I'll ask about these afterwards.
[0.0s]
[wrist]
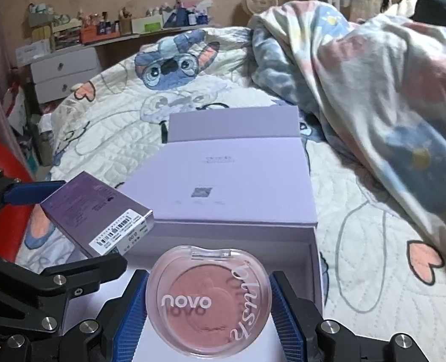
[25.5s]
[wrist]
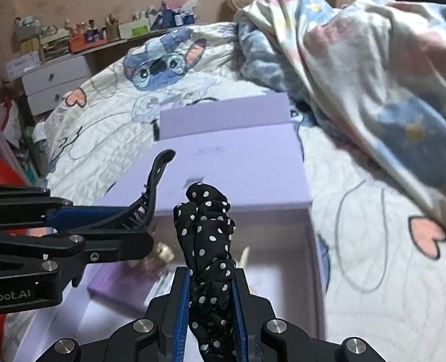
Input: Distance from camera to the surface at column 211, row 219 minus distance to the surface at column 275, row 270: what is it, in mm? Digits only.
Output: -96
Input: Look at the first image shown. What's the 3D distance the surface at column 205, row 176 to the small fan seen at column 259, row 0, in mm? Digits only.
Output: 1647
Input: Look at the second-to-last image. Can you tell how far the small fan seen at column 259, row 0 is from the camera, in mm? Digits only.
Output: 1407
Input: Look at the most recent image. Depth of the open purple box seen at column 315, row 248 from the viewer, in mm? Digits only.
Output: 173
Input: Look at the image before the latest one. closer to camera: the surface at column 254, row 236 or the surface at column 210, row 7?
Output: surface at column 254, row 236
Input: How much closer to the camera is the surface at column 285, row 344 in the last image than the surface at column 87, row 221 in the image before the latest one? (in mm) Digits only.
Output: 91
